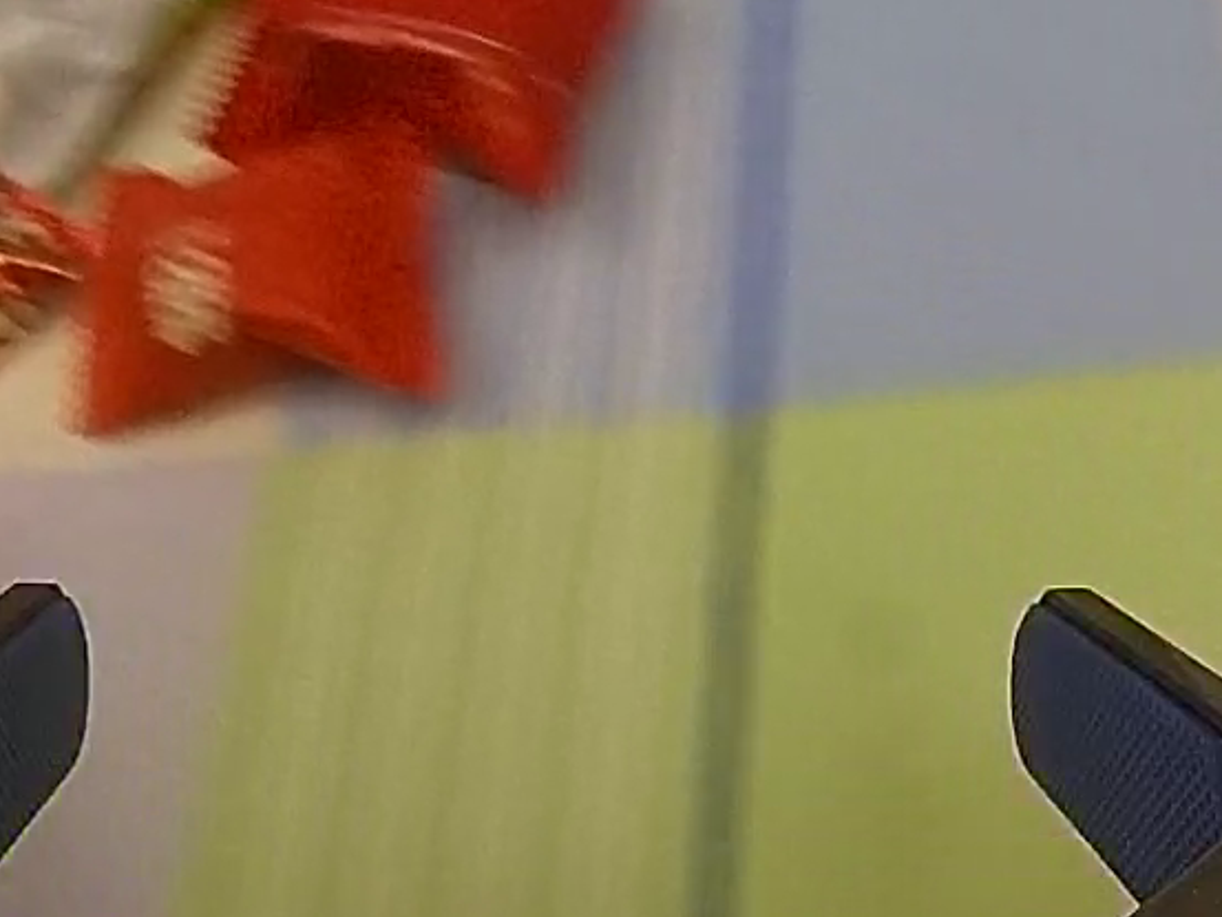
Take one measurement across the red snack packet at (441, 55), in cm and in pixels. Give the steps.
Physical size ≈ 5.7 cm
Edges: (244, 29), (593, 76)
Size in pixels = √((593 - 244)² + (76 - 29)²) = 352 px
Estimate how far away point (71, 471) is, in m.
0.257
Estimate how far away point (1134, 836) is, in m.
0.106
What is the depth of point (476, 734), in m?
0.209
